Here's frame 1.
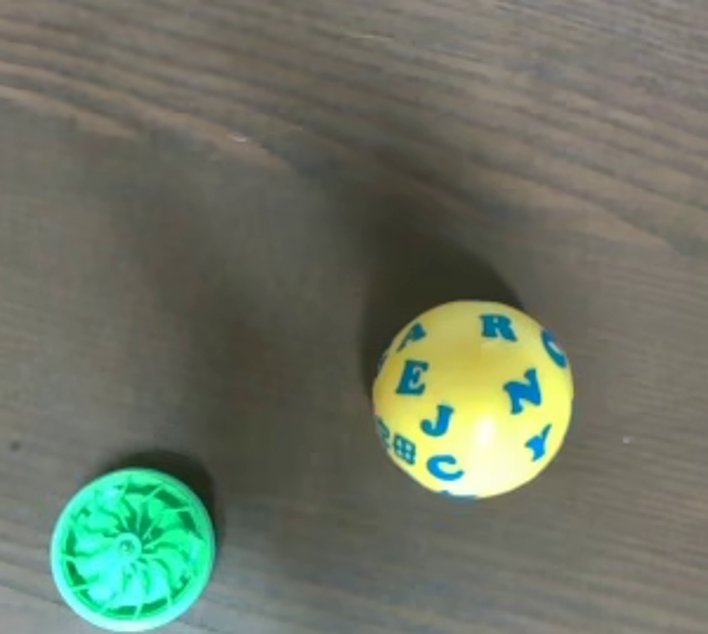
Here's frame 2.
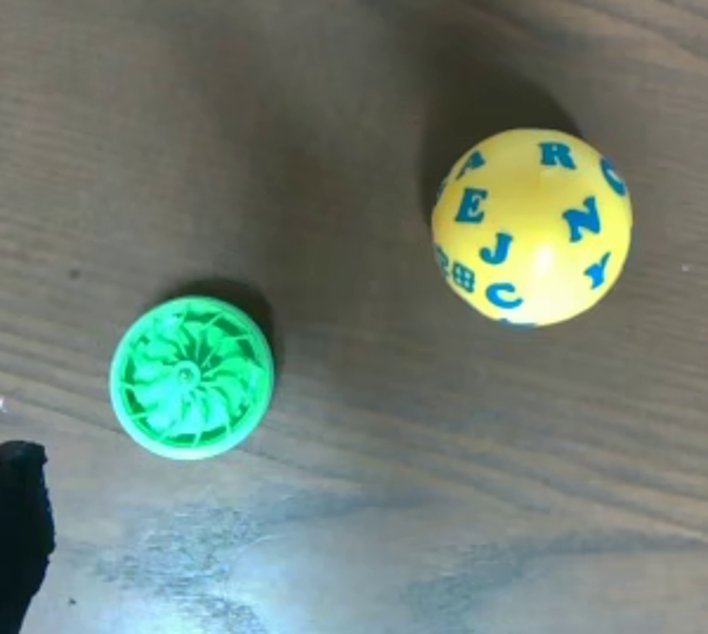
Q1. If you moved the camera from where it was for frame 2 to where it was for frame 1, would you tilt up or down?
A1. up

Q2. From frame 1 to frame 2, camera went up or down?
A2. down

